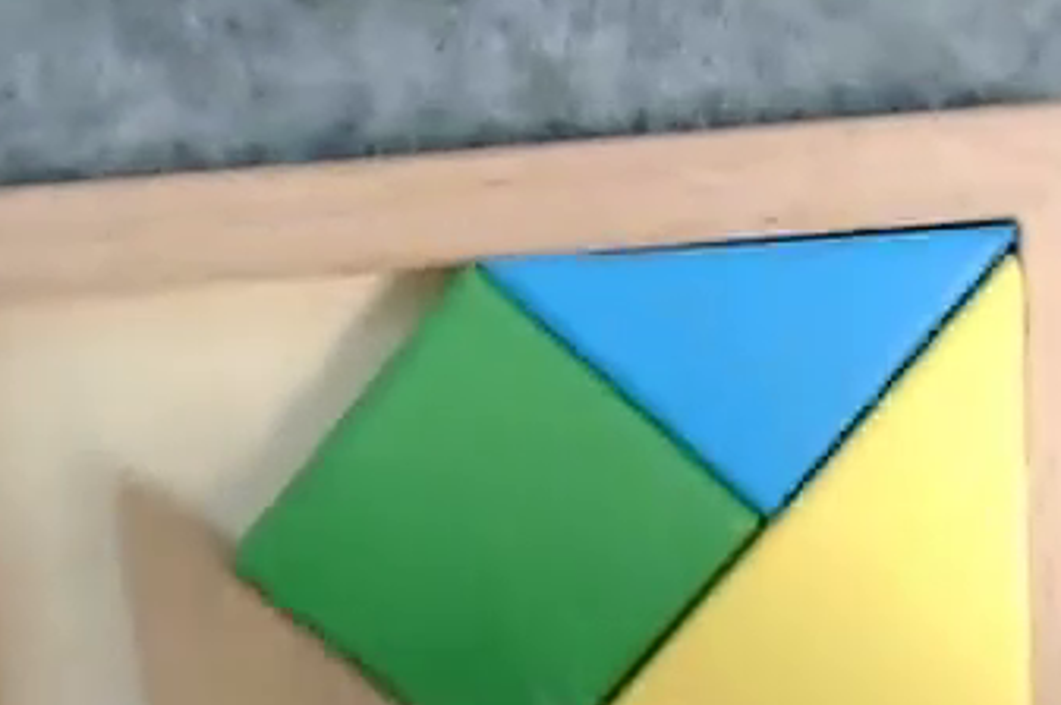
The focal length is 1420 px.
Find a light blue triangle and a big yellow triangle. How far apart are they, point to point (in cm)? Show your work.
Light blue triangle: pixel (750, 350), depth ~ 12.8 cm
Big yellow triangle: pixel (848, 684), depth ~ 13.5 cm
Offset across the image ~ 3.2 cm
Depth offset = 13.5 - 12.8 = 0.7 cm
Distance = sqrt(offset across the image**2 + depth offset**2) = sqrt(3.2**2 + 0.7**2) = 3.3 cm
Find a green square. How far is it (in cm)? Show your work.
Position in the image: (492, 539)
Edge pixels: (348, 413), (636, 663)
Size in the image = sqrt((636 - 348)**2 + (663 - 413)**2) = 381 px
Actual size ~ 3.5 cm
Distance from the camera = focal length * actual size / size in the image = 1420 * 3.5 / 381 = 13.0 cm
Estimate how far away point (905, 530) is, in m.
0.13
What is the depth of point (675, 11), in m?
0.13
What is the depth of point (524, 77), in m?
0.13
